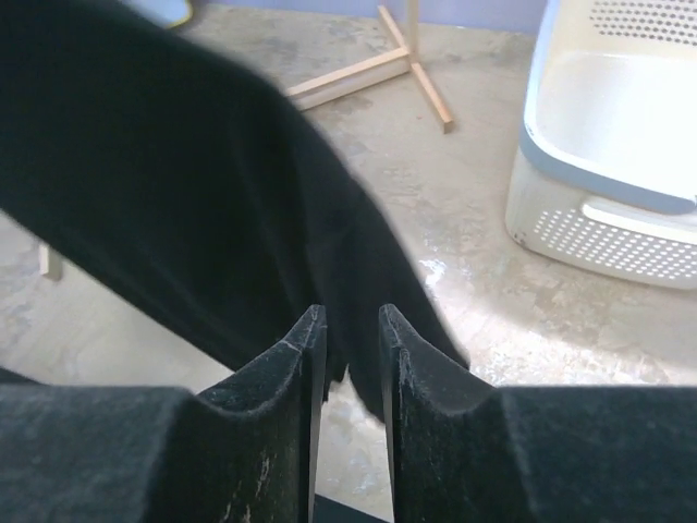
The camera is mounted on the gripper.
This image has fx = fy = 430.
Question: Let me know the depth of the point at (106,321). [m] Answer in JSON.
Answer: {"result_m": 0.564}

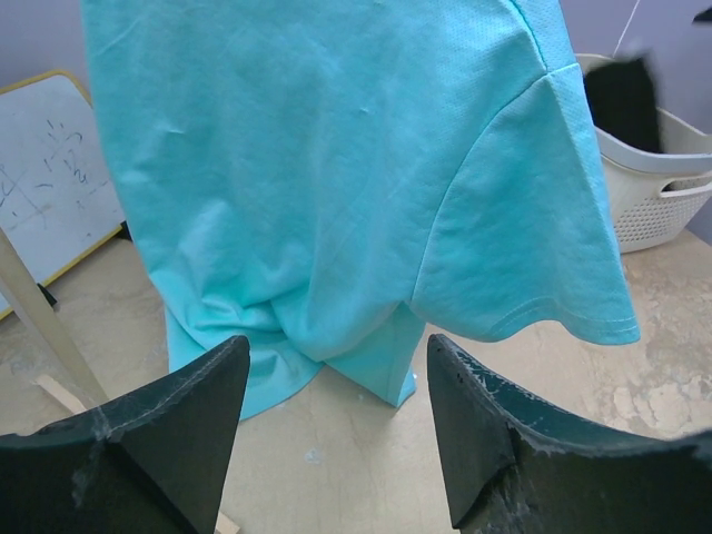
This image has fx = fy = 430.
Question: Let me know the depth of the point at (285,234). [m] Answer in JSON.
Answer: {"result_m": 0.412}

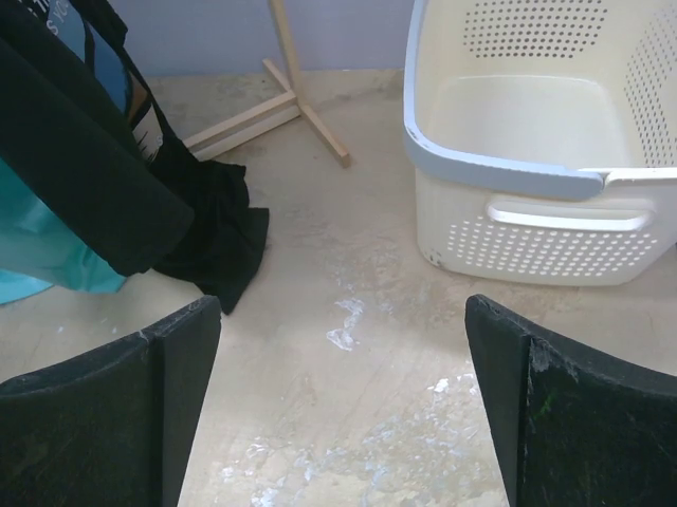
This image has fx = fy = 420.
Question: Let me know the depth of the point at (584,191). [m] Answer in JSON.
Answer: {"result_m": 0.285}

